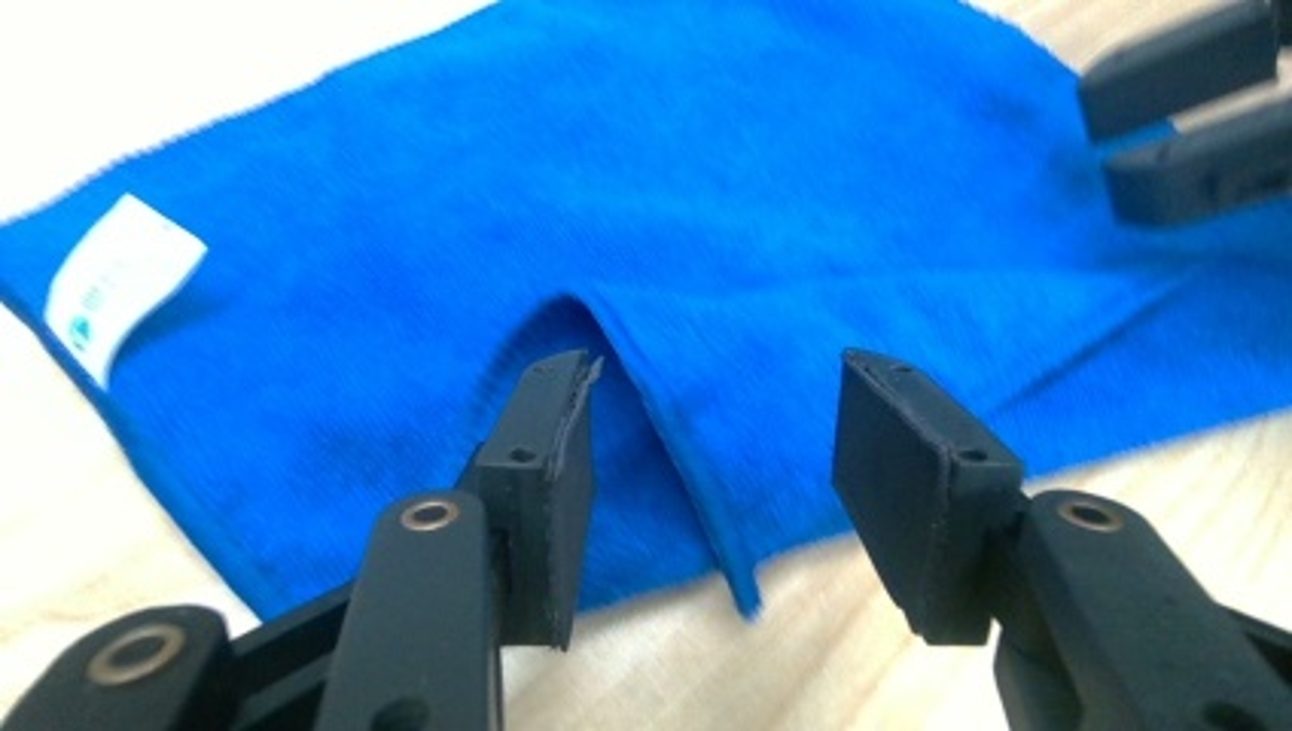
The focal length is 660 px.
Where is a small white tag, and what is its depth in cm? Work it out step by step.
Pixel: (135, 254)
Opposite edges: (67, 348), (164, 219)
Apparent size = sqrt((164 - 67)^2 + (348 - 219)^2) = 161 px
Physical size ≈ 3.2 cm
Distance from the camera = focal length * physical size / apparent size = 660 * 3.2 / 161 = 13.1 cm
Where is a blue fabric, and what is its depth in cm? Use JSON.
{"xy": [711, 190], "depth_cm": 18.4}
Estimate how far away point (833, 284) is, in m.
0.170
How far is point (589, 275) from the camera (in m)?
0.165
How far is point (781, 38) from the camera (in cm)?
22.2
